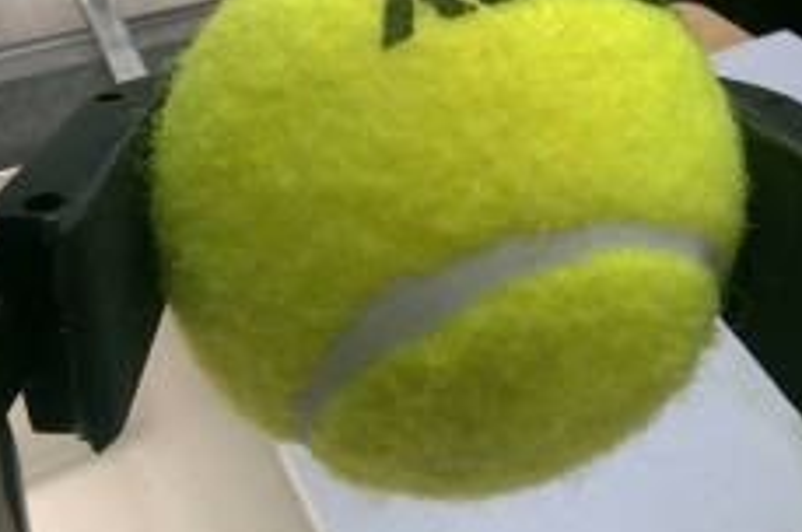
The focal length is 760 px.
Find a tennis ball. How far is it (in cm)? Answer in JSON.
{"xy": [446, 155], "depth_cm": 7.2}
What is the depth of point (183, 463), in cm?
31.8
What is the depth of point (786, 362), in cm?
9.0
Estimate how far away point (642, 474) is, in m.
0.342
